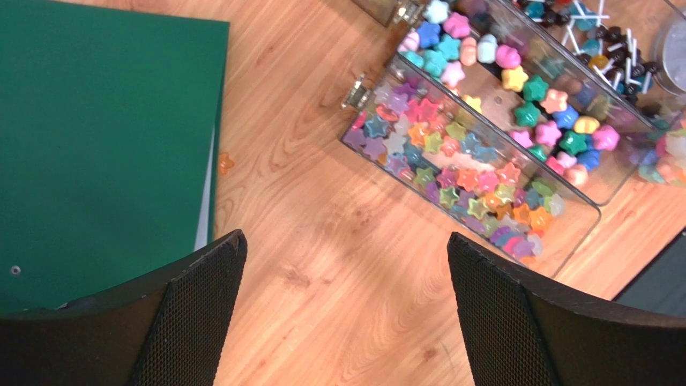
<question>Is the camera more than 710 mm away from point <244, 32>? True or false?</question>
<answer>False.</answer>
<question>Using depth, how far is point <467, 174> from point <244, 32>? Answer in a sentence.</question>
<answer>Between point <467, 174> and point <244, 32>, the distance is 247 mm.</answer>
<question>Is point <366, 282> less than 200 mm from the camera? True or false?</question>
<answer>False.</answer>
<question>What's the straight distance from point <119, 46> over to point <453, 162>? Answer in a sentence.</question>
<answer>The straight-line distance between point <119, 46> and point <453, 162> is 314 mm.</answer>
